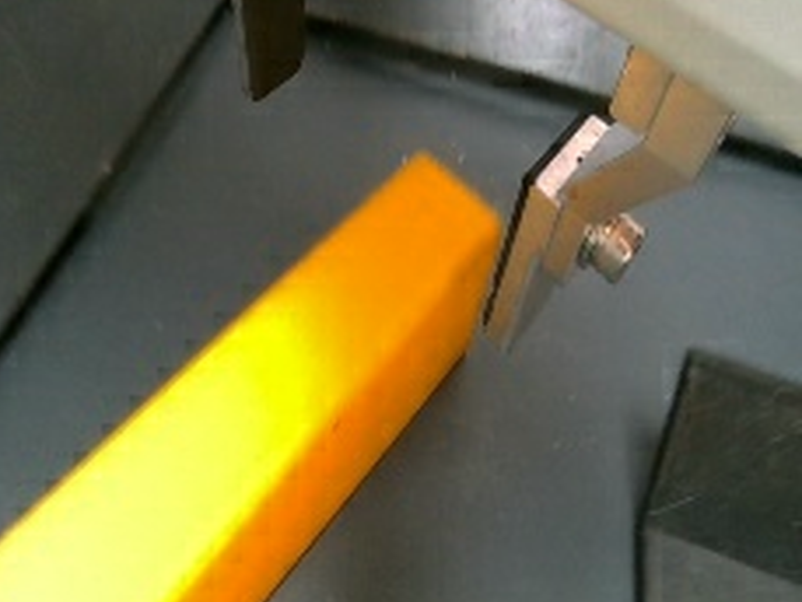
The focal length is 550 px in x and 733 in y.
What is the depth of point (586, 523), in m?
0.164
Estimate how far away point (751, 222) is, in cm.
22.7
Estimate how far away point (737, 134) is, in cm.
23.7
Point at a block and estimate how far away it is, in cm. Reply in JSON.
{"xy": [113, 600], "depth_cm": 10.4}
